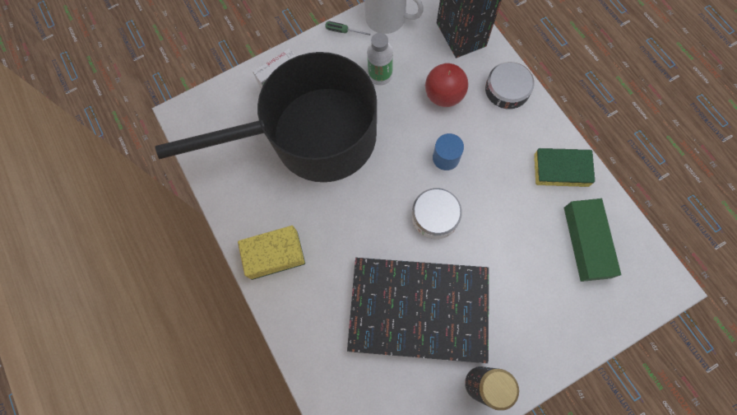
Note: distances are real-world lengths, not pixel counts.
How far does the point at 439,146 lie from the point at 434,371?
1.239 feet

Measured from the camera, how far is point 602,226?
0.804 metres

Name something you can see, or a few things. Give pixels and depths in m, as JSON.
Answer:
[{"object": "can", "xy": [436, 213], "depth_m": 0.822}, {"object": "book", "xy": [419, 310], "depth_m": 0.788}, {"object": "screwdriver", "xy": [340, 28], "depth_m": 0.961}, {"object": "pot", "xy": [308, 118], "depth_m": 0.918}]

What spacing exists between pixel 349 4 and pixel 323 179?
130.5cm

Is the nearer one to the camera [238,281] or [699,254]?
[238,281]

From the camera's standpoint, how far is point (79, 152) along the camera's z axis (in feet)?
2.660

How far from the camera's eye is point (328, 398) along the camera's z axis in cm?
77.5

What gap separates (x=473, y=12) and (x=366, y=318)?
548 millimetres

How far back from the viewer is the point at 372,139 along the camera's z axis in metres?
0.843

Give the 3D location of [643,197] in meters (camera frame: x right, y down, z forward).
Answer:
(0.944, -0.035, 1.656)

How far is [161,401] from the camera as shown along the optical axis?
62.7 cm

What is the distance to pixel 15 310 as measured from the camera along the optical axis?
454mm

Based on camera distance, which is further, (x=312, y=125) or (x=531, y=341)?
(x=312, y=125)

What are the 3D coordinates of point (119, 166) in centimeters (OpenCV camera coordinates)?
(-50.2, -8.2, 97.4)

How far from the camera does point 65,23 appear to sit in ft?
6.403

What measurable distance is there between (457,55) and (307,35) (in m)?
0.304

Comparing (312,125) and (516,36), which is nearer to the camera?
(312,125)

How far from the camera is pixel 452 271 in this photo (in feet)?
2.640
